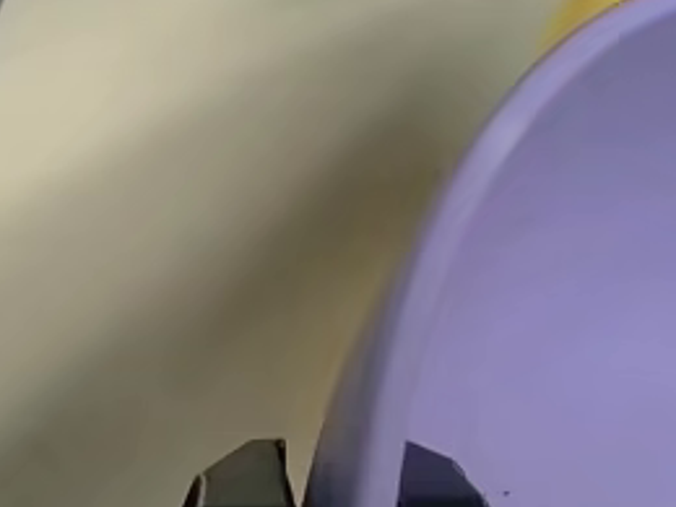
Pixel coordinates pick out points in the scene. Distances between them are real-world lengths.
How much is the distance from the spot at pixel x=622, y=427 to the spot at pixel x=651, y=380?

0.008 m

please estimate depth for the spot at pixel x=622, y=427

0.137 m

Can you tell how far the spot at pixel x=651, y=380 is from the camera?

0.140 m

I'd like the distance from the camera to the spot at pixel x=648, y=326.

0.139 m

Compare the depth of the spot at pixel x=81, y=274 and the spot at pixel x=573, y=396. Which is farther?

The spot at pixel x=81, y=274

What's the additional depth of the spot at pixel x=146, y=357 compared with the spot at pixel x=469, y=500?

0.237 m

